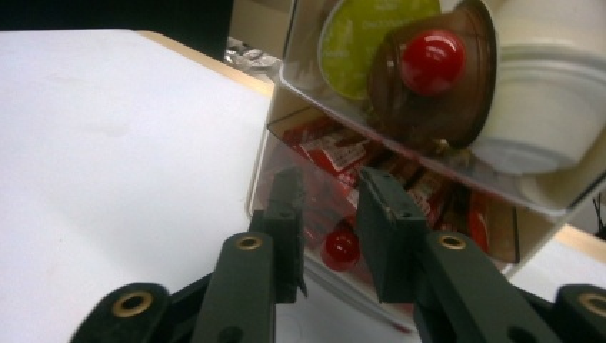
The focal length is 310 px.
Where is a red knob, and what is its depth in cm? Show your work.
Position in the image: (430, 60)
Endpoints: (433, 30), (433, 95)
Apparent size = 95 - 30 = 65 px
Physical size ≈ 1.8 cm
Depth = focal length · physical size / apparent size = 310 · 1.8 / 65 = 8.6 cm
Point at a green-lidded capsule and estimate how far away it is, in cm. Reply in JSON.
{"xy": [372, 36], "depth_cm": 12.3}
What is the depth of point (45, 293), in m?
0.141
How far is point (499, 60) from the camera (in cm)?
9.5
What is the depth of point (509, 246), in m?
0.122
